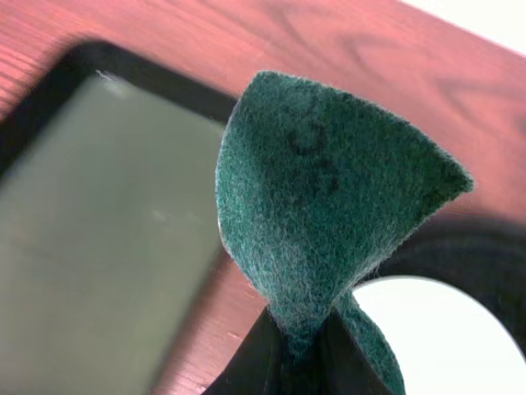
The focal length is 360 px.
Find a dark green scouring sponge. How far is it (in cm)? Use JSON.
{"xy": [334, 177], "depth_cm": 7.9}
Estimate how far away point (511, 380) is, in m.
0.264
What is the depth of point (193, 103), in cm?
30.7
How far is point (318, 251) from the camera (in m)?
0.078
